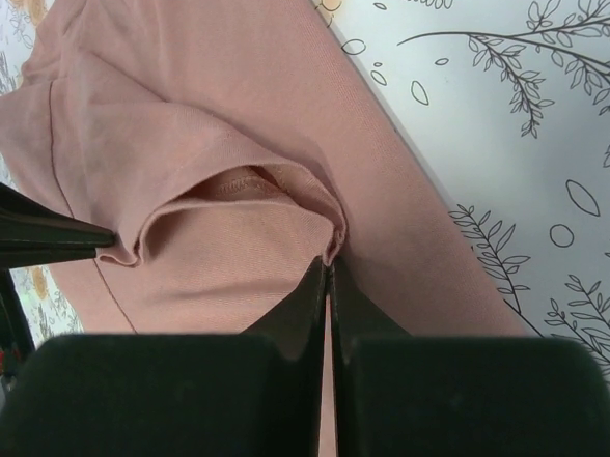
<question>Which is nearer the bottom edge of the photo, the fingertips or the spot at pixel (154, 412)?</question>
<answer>The spot at pixel (154, 412) is closer to the bottom edge than the fingertips.</answer>
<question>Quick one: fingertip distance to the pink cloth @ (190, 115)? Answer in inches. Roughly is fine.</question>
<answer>The distance separating the pink cloth @ (190, 115) from the fingertips is 4 in.</answer>
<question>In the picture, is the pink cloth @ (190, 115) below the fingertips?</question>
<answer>No.</answer>
